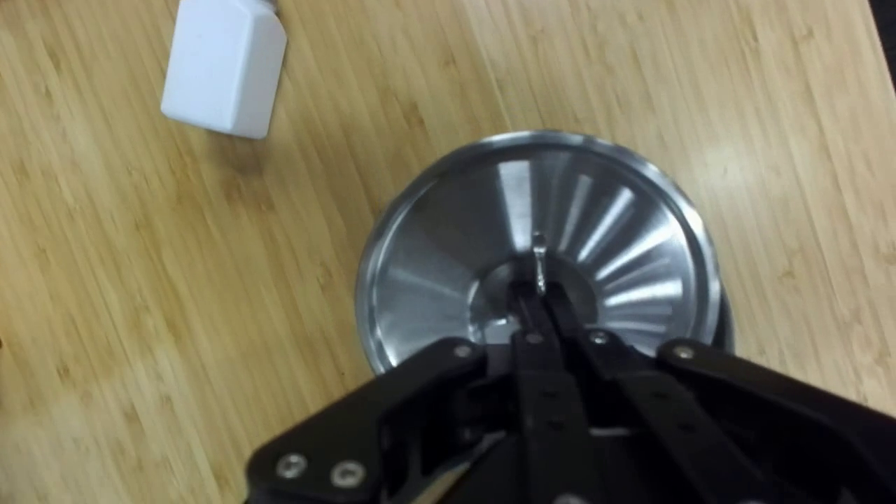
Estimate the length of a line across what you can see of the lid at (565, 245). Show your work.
Real size ≈ 11.7 cm
Edge pixels: (362, 257), (709, 237)
Apparent size = √((709 − 362)² + (257 − 237)²) = 348 px
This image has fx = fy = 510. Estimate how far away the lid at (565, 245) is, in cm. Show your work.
Distance from the camera = focal length × real size / apparent size = 510 × 11.7 / 348 = 17.1 cm
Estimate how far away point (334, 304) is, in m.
0.273
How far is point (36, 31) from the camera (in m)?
0.279
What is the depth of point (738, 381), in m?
0.109
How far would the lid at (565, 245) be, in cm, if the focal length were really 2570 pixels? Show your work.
Distance from the camera = focal length × real size / apparent size = 2570 × 11.7 / 348 = 86.4 cm
